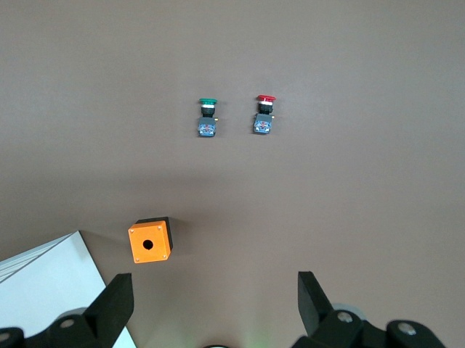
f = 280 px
Could you estimate how far the orange box is from the camera, in millimetres?
604
Determine whether the orange box is narrower than 40 mm. True or false?
False.
